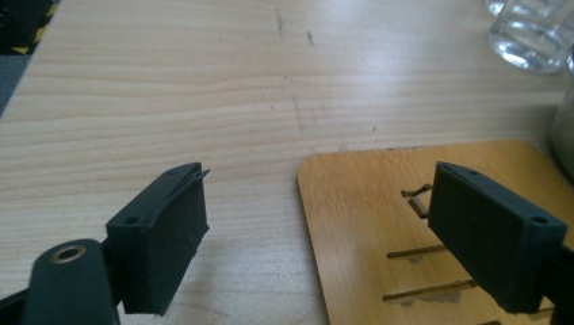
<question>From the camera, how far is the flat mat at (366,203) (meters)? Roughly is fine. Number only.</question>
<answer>0.13</answer>
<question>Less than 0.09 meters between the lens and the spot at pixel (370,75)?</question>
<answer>no</answer>
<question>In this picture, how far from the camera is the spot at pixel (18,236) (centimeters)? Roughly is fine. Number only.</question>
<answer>11</answer>
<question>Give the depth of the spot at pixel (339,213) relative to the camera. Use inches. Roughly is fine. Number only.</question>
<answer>5</answer>
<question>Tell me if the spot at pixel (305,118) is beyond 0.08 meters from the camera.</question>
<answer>yes</answer>
